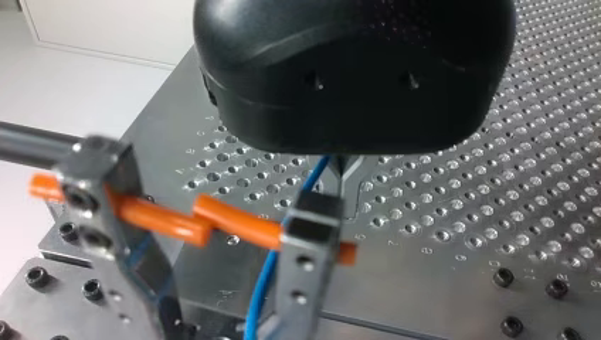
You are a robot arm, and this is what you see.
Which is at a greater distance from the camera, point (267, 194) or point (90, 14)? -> Point (90, 14)
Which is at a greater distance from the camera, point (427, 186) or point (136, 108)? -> Point (136, 108)
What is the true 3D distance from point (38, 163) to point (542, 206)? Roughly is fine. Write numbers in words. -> Thirty-seven centimetres
